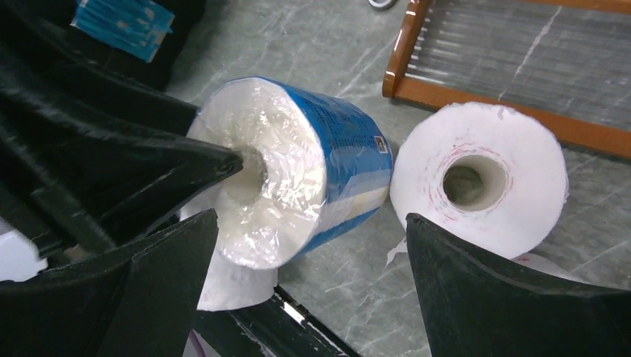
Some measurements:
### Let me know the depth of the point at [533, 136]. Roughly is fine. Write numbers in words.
Twenty-one centimetres

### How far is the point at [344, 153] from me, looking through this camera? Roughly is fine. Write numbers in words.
Eighteen centimetres

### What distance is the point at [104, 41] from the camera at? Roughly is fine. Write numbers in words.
Thirty-four centimetres

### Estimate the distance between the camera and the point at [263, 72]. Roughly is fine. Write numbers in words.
Forty-one centimetres

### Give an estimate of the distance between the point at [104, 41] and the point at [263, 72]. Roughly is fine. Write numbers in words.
Seventeen centimetres

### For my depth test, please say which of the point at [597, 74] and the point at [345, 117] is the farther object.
The point at [597, 74]

